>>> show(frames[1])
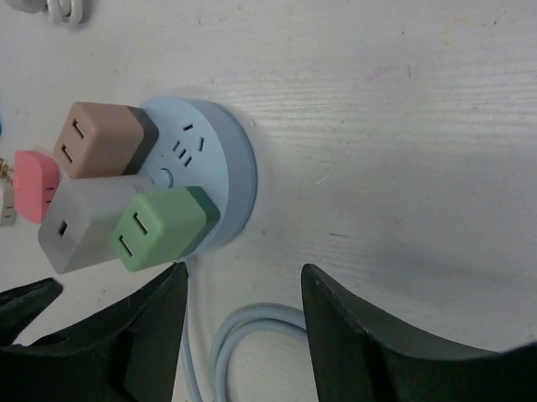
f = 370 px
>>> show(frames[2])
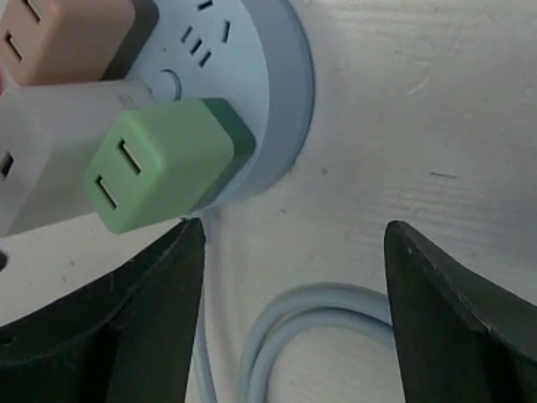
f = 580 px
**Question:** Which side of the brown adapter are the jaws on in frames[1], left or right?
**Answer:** Right.

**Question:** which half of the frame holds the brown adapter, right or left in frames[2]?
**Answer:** Left.

